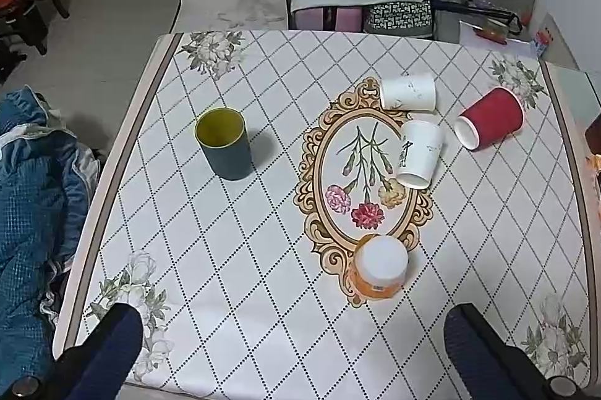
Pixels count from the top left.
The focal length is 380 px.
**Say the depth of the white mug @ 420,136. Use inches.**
22.4 in

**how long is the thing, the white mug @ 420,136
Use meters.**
0.112 m

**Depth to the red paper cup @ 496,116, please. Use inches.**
22.6 in

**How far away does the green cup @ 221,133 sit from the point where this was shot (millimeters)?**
564 mm

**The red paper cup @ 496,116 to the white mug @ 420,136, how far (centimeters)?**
15.5 cm

